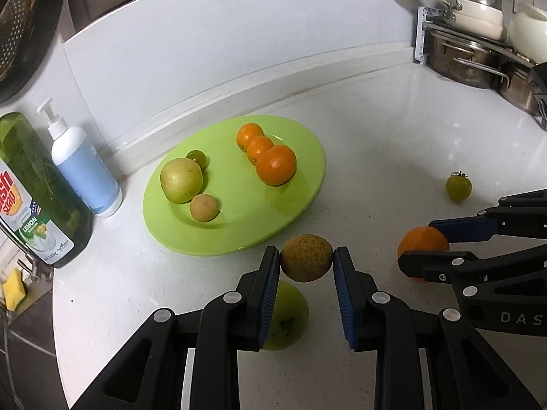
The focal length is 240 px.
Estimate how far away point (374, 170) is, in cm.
26.2
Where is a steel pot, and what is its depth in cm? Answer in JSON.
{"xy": [462, 60], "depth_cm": 36.9}
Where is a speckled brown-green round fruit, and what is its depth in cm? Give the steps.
Location: (307, 254)
Endpoints: (306, 234), (306, 282)
Size in the image = 282 - 234 = 48 px
Actual size ≈ 2.5 cm
Distance from the camera = focal length · actual size / size in the image = 240 · 2.5 / 48 = 12.5 cm
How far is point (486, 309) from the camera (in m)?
0.07
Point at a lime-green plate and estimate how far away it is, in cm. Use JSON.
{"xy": [256, 210], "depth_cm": 23.0}
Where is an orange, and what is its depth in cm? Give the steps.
Location: (275, 166)
Endpoints: (260, 178), (294, 153)
Size in the image = √((294 - 260)² + (178 - 153)²) = 42 px
Actual size ≈ 4.2 cm
Distance from the camera = focal length · actual size / size in the image = 240 · 4.2 / 42 = 24.0 cm
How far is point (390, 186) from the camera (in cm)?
24.3
